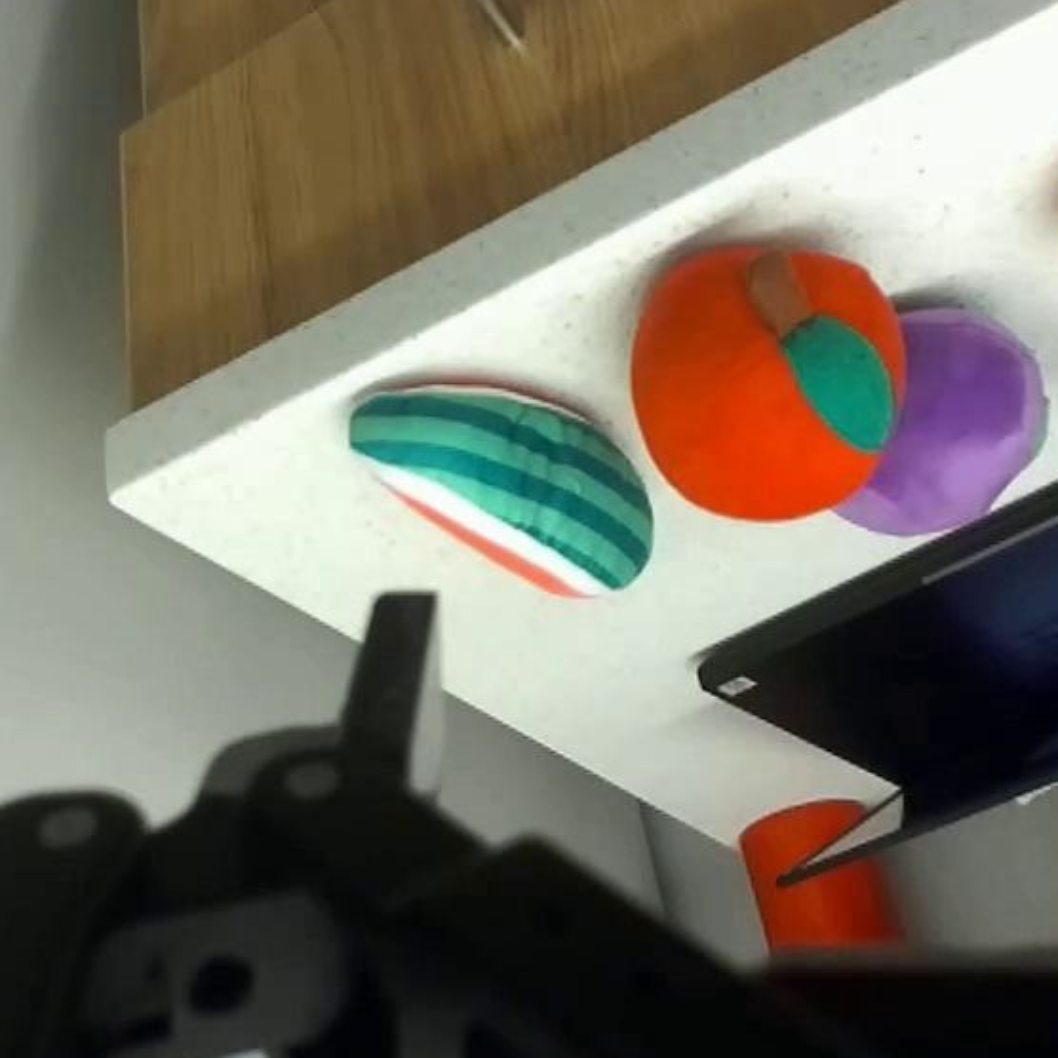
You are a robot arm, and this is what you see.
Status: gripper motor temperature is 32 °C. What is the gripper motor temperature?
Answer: The gripper motor temperature is 32 °C.
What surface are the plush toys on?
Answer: They are on a white speckled countertop.
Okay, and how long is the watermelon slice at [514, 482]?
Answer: Approximately 107 millimeters.
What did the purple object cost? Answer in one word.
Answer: Unknown
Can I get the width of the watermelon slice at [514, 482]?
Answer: Approximately 52 millimeters.
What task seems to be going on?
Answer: A robot gripper seems to be getting ready to pick up a fruit-shaped toy.
